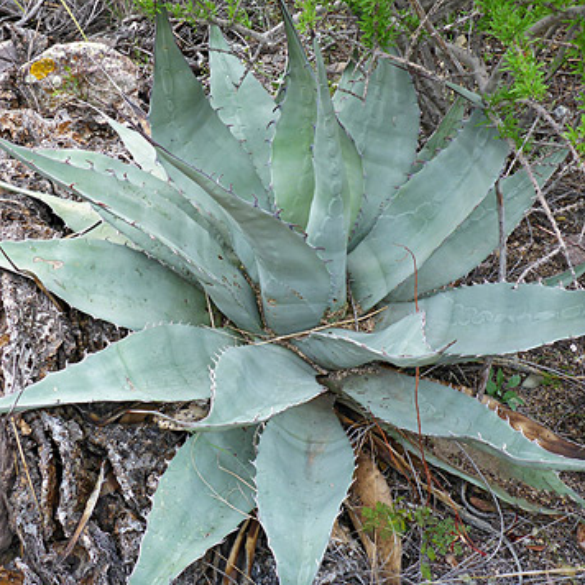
Operator: Please report the distance between the lens and the agave rosette @ (x=291, y=293).
Robot: Around 98.5 cm.
Operator: Would you say the curved agave leaf @ (x=120, y=375) or the small rock @ (x=82, y=78) is farther from the camera?
Robot: The small rock.
Operator: Of the spot at pixel (x=278, y=257) and the spot at pixel (x=386, y=191), which one is farther from the camera?
Robot: That would be the spot at pixel (x=386, y=191).
